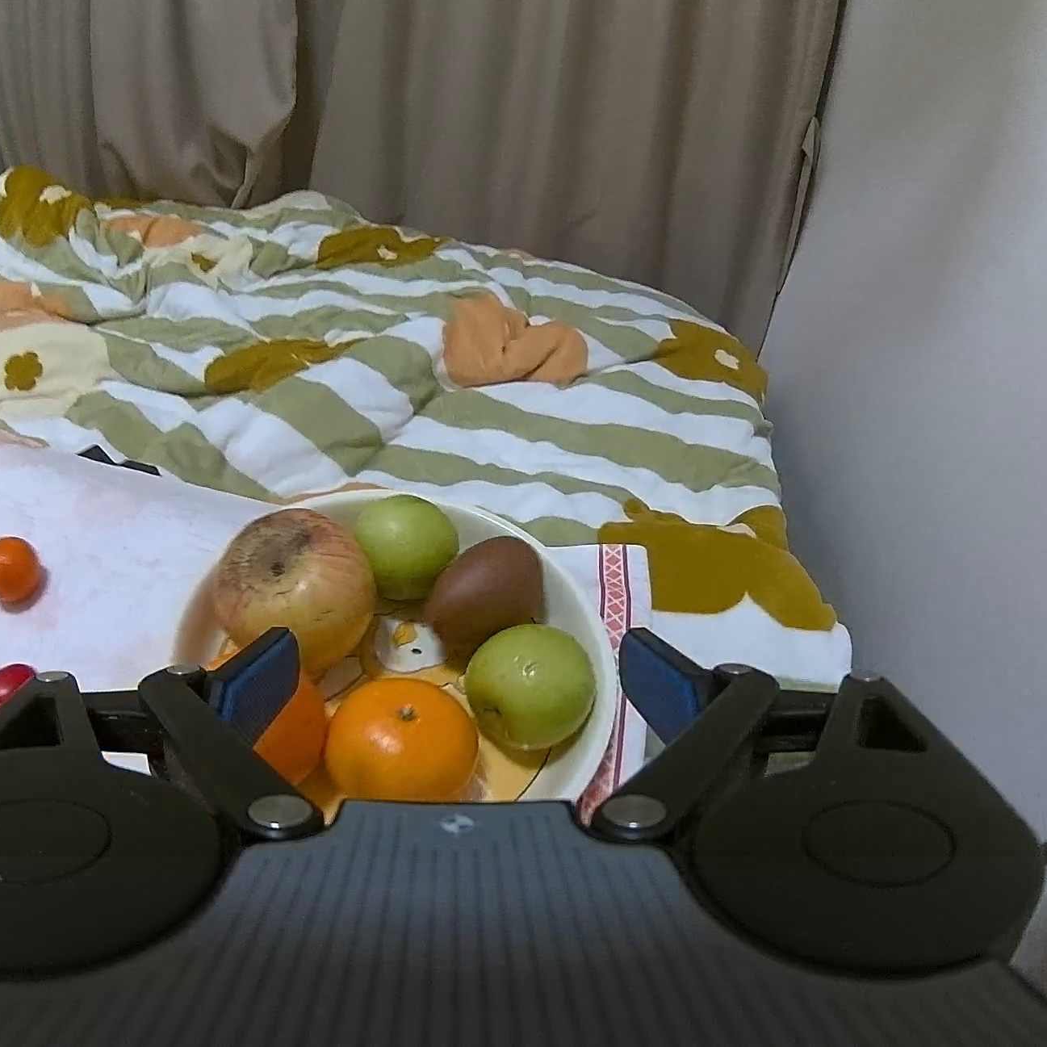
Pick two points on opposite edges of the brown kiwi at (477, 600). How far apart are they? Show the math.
Actual span: about 5.9 cm
Opposite edges: (430, 627), (542, 564)
Span in the image = sqrt((542 - 430)^2 + (627 - 564)^2) = 129 px
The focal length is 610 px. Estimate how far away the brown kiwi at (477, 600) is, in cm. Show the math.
Depth = focal length * actual span / span in the image = 610 * 5.9 / 129 = 27.9 cm
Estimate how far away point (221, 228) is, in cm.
108.7
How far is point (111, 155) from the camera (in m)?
1.149
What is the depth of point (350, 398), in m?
0.689
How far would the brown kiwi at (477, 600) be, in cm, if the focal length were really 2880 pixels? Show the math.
Depth = focal length * actual span / span in the image = 2880 * 5.9 / 129 = 131.7 cm
